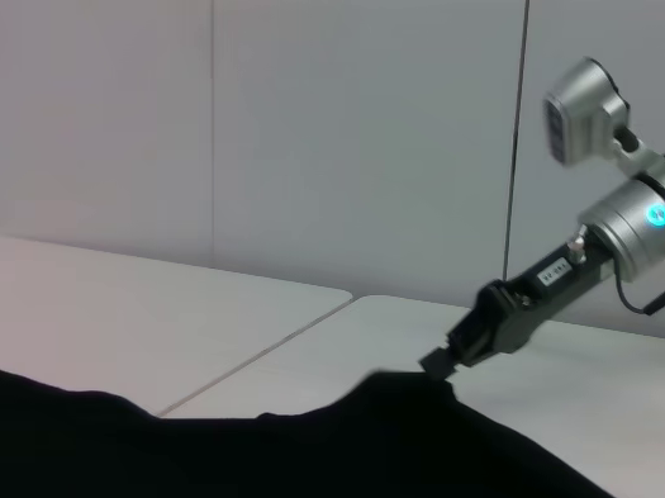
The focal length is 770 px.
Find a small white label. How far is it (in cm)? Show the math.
Position in the image: (559, 268)
Endpoints: (541, 282), (567, 262)
Apparent span = sqrt((567 - 541)**2 + (282 - 262)**2) = 33 px
True span ~ 2.3 cm
Distance from the camera = focal length * true span / apparent span = 770 * 2.3 / 33 = 53.7 cm
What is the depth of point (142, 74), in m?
0.944
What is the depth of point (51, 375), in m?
0.611
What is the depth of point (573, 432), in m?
0.564
